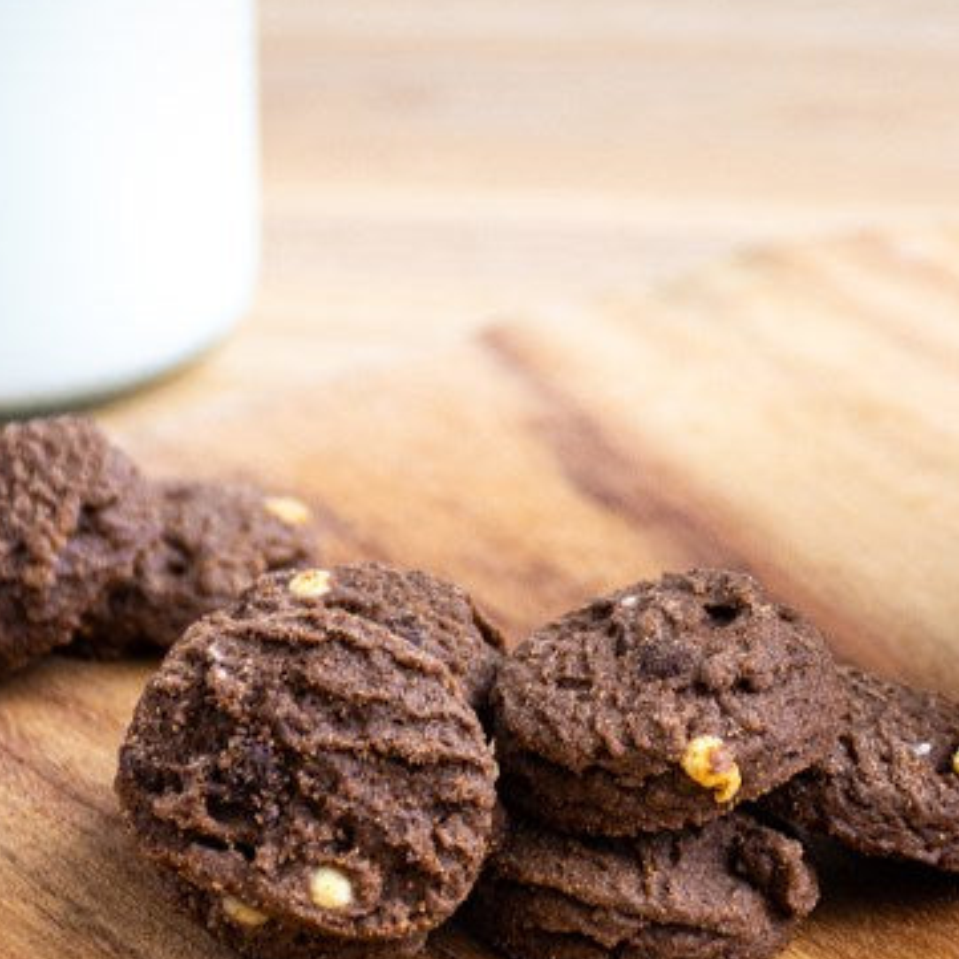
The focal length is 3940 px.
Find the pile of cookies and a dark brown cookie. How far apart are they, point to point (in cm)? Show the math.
Pile of cookies: pixel (572, 798), depth ≈ 42.5 cm
Dark brown cookie: pixel (312, 771), depth ≈ 42.2 cm
Difference in the image plane ≈ 2.8 cm
Depth difference = 42.5 - 42.2 = 0.3 cm
Total distance = √(difference in the image plane² + depth difference²) = √(2.8² + 0.3²) = 2.8 cm
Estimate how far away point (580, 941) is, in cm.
43.1
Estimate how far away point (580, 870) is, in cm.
42.8
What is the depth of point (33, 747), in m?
0.478
